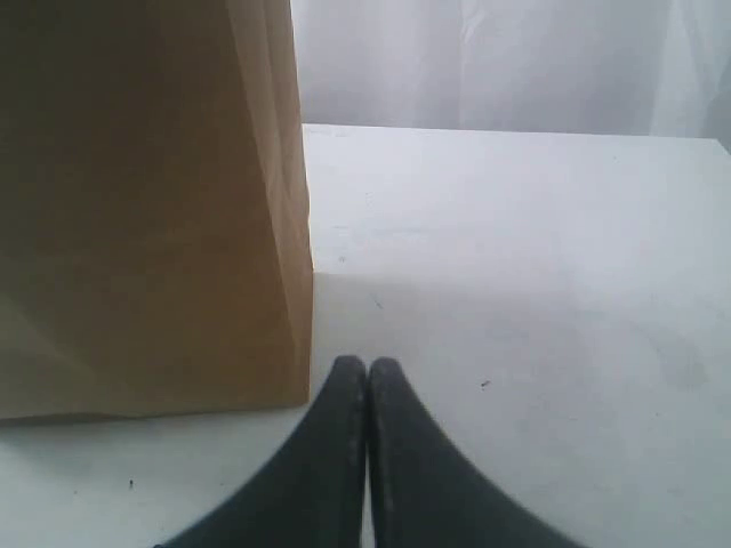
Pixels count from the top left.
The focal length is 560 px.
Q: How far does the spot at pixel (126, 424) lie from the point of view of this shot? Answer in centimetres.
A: 34.1
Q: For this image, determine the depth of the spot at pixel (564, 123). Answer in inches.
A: 30.0
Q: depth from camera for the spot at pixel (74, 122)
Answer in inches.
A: 8.0
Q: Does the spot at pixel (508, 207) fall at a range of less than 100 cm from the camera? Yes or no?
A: yes
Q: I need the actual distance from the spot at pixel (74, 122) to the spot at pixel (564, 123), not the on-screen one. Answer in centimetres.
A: 68.2
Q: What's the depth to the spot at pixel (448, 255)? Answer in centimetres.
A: 48.4
